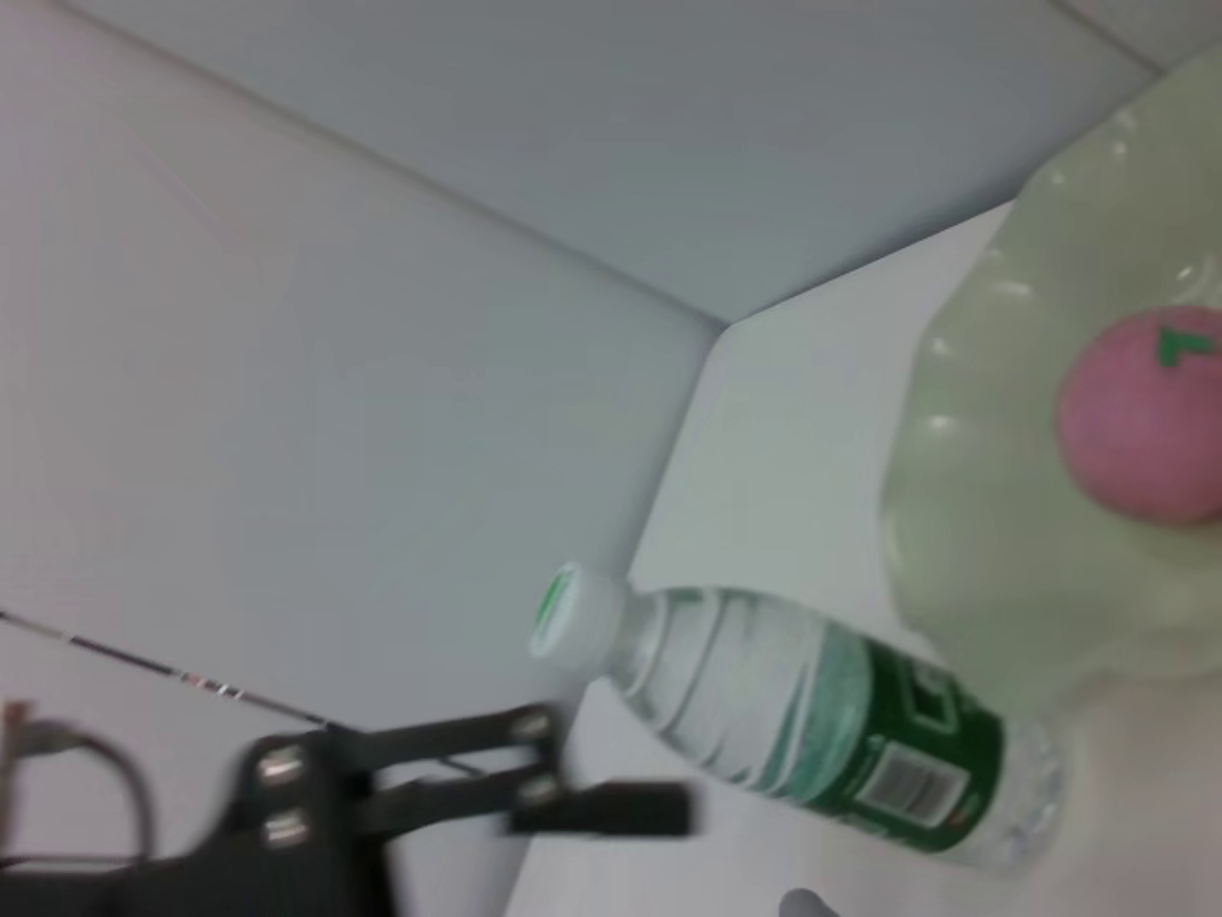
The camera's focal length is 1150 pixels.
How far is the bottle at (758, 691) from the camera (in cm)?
37.2
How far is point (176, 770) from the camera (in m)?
0.722
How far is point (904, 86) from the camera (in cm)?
52.0
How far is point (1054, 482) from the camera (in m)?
0.421
